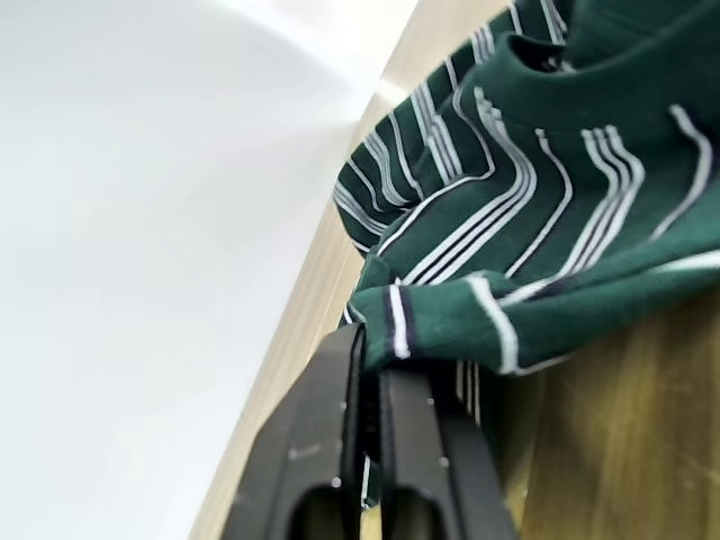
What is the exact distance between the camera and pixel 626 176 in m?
0.105

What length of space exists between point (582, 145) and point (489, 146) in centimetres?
3.4

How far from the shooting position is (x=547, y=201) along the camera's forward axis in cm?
12.2

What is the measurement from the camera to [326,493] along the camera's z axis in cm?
4.8

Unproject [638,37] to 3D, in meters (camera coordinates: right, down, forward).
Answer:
(0.078, -0.073, 0.096)

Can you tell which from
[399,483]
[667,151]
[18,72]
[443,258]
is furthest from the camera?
[18,72]

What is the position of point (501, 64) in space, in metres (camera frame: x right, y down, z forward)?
(0.048, -0.080, 0.121)

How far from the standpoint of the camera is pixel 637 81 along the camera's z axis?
0.098 metres

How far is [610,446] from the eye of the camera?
0.339 ft

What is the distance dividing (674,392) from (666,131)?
75mm

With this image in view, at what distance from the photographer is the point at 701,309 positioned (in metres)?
0.095

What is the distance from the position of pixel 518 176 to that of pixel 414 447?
116 mm

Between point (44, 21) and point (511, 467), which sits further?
point (44, 21)

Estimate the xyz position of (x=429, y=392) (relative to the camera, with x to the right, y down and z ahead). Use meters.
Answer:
(0.012, 0.019, 0.064)

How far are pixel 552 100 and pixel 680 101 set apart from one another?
34mm

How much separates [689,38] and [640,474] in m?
0.120

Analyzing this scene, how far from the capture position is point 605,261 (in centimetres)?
7.8

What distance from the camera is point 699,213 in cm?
8.4

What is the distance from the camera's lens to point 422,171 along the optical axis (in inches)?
6.85

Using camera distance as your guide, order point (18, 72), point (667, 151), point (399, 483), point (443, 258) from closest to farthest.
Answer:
point (399, 483) < point (667, 151) < point (443, 258) < point (18, 72)

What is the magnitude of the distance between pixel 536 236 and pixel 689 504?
84 mm

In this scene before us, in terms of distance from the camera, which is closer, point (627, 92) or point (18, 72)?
point (627, 92)
